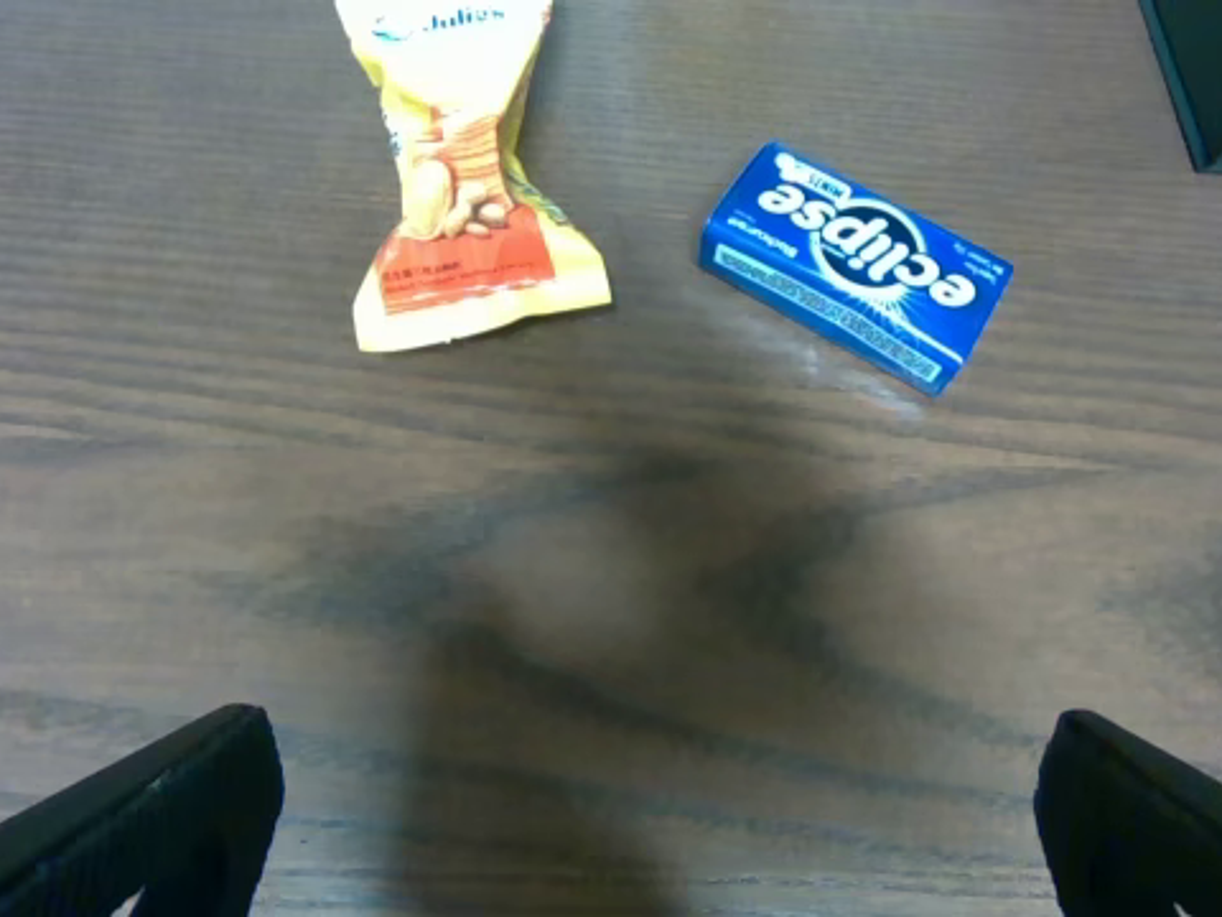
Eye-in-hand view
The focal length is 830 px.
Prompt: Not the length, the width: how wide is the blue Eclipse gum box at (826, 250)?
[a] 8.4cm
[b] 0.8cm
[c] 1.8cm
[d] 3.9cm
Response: d

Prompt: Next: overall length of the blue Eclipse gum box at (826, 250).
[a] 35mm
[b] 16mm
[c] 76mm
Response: c

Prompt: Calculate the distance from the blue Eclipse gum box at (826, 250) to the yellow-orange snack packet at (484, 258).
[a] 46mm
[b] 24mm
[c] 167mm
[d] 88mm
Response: d

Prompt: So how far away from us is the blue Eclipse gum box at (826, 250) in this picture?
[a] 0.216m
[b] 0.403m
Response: a

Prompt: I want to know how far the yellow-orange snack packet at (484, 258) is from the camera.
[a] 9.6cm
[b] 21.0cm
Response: b

